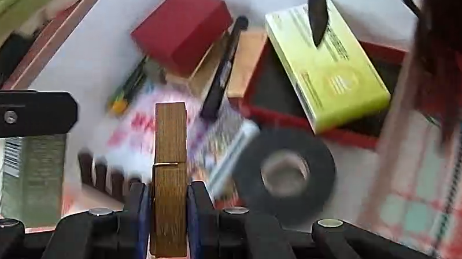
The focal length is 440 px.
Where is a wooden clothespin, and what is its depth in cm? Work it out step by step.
Position in the image: (169, 177)
Endpoints: (152, 180), (189, 180)
Span in the image = 189 - 152 = 37 px
Real span ≈ 1.2 cm
Distance = focal length × real span / span in the image = 440 × 1.2 / 37 = 14.3 cm
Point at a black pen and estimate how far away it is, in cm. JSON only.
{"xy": [225, 67], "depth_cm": 41.7}
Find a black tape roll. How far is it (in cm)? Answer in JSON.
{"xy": [285, 168], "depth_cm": 32.2}
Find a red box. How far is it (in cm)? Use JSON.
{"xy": [180, 26], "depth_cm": 42.6}
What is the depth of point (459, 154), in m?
0.290
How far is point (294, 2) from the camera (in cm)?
40.9
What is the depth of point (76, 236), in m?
0.083
